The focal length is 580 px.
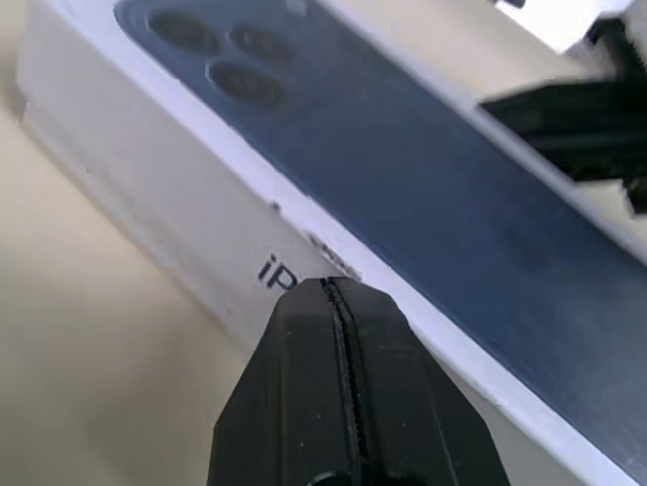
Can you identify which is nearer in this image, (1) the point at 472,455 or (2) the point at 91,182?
(1) the point at 472,455

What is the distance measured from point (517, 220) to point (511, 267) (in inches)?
0.86

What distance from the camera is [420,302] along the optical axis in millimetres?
103

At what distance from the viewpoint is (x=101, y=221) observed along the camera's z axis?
13.7 cm

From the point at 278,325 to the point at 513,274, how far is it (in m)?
0.065

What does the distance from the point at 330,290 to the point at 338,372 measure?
0.077 ft

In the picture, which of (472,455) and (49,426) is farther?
(49,426)

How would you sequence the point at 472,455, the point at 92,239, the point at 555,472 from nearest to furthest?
1. the point at 472,455
2. the point at 555,472
3. the point at 92,239

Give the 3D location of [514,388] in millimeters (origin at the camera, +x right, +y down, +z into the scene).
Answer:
(32, 25, 100)

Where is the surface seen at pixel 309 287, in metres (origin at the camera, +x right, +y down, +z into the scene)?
(-0.002, 0.007, 0.091)

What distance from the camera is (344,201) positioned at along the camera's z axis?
0.370ft

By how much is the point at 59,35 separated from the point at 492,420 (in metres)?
0.112

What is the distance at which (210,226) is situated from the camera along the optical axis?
116 millimetres

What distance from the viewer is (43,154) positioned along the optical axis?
0.142 metres

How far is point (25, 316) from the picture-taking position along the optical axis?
0.364 feet

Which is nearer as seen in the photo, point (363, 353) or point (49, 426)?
point (363, 353)

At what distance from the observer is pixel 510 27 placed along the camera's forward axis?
0.522 meters

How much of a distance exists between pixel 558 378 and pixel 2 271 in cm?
11.1

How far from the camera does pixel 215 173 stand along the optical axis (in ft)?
0.355

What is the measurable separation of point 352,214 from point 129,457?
0.061 meters

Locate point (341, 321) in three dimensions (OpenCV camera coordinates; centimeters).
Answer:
(0.2, 1.0, 7.7)

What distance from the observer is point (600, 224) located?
0.162m

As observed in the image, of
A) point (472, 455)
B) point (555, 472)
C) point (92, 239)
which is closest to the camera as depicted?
point (472, 455)
